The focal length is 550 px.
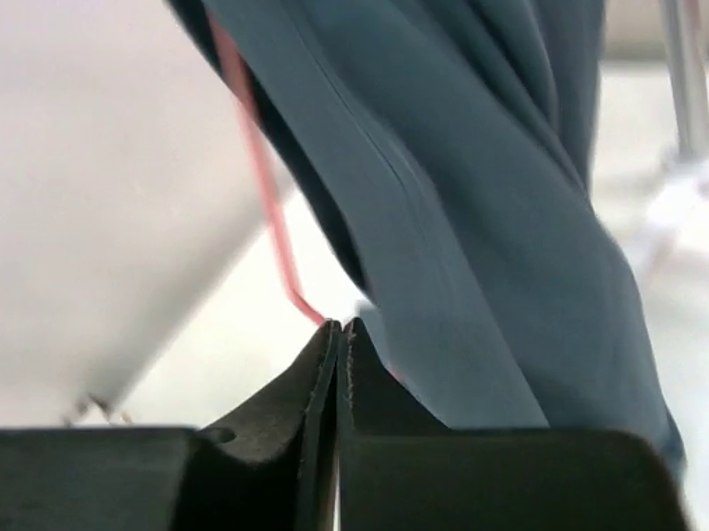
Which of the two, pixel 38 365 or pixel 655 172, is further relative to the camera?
pixel 38 365

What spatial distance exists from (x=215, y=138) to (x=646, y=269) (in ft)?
1.96

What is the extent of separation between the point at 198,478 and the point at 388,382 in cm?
6.6

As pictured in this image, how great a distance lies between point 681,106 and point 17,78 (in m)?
0.69

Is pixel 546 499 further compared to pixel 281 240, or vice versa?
pixel 281 240

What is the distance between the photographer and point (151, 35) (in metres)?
0.71

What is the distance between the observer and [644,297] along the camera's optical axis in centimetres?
45.0

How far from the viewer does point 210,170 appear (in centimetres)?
81.1

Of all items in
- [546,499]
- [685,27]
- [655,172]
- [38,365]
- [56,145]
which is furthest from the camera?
[38,365]

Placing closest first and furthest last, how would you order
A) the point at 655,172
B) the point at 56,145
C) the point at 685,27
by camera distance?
the point at 685,27 < the point at 655,172 < the point at 56,145

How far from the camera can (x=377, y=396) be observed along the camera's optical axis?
9.1cm

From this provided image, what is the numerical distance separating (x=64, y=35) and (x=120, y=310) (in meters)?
0.37

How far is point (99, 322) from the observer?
78.9cm

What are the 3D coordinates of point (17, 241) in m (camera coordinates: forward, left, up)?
(0.695, 0.425, 0.030)

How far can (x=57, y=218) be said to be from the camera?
713 millimetres

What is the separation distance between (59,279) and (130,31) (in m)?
0.34

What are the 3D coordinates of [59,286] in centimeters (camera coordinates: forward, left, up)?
(74.1, 39.6, -2.8)

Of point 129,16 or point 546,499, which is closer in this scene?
point 546,499

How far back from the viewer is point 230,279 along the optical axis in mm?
812

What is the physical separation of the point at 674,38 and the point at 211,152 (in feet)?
1.99

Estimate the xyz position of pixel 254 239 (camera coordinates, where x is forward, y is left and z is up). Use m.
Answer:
(0.859, 0.154, 0.041)

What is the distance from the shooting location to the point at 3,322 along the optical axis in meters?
0.72

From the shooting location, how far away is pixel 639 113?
0.58 metres
